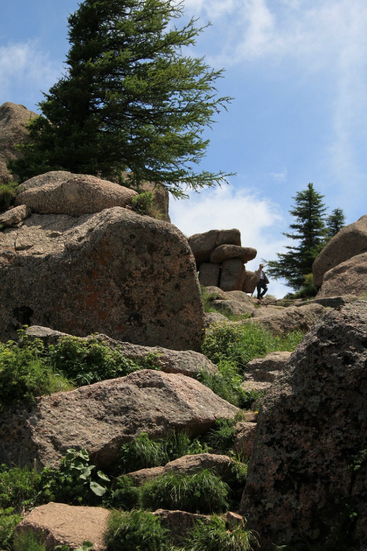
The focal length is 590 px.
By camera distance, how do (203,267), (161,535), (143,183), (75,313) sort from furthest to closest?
1. (203,267)
2. (143,183)
3. (75,313)
4. (161,535)

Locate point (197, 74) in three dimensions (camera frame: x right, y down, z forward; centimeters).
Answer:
(44, -619, 1783)

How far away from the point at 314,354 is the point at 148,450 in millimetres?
2154

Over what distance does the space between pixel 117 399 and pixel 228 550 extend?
2.47 m

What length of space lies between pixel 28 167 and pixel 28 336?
9484mm

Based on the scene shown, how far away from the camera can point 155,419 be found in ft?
23.0

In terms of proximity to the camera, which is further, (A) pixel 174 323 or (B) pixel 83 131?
(B) pixel 83 131

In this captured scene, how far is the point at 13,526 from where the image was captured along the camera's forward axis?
5.46m

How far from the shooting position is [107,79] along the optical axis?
58.5ft

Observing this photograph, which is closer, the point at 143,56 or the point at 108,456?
the point at 108,456

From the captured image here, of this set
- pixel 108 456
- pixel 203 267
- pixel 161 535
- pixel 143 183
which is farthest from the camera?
pixel 203 267

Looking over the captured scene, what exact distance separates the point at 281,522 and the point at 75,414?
269 cm

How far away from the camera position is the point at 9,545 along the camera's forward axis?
5277 millimetres

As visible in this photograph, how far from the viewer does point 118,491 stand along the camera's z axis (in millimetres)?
6023

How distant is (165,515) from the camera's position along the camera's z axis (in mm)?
5397

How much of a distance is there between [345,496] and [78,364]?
155 inches

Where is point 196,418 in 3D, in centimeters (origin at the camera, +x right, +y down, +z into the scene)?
(16, 173, 717)

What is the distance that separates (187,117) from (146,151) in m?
1.81

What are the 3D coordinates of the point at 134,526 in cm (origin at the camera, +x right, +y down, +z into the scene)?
(-43, 218, 517)

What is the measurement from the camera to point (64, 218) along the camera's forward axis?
11.1 m

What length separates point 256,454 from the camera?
5.84 metres

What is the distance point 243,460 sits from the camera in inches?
263
